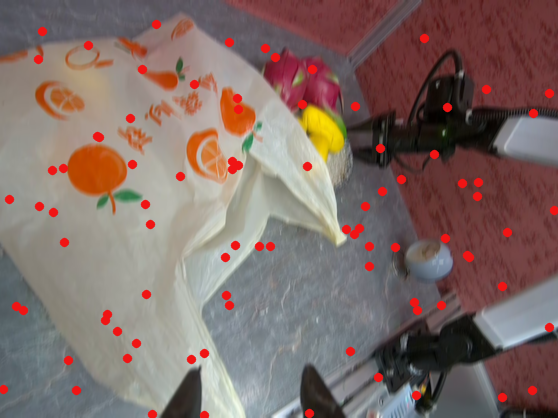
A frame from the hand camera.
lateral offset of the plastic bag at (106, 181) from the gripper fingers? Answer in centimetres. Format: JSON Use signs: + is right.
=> {"right_cm": -11.2}
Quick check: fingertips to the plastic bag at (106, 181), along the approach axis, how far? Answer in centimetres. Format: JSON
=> {"answer_cm": 13.6}
